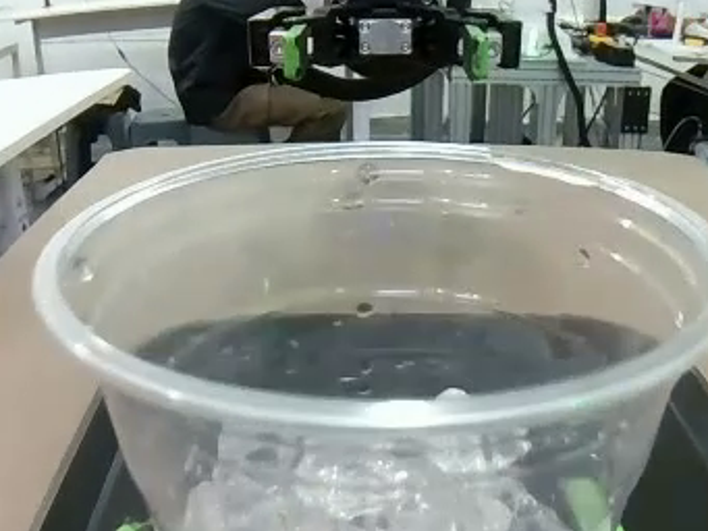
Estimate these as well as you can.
<question>How much more remote from the camera is the spot at pixel (200, 185) than the spot at pixel (329, 490)?
a) 0.05 metres b) 0.08 metres</question>
<answer>a) 0.05 metres</answer>
<question>Estimate the camera's range to the spot at pixel (659, 490).
a) 0.17 metres b) 0.27 metres</question>
<answer>b) 0.27 metres</answer>
<question>Report the depth value at the spot at pixel (661, 453).
a) 0.29 metres b) 0.17 metres</question>
<answer>a) 0.29 metres</answer>
<question>the depth at the spot at pixel (343, 229)?
a) 0.05 metres b) 0.14 metres c) 0.08 metres d) 0.23 metres</question>
<answer>b) 0.14 metres</answer>
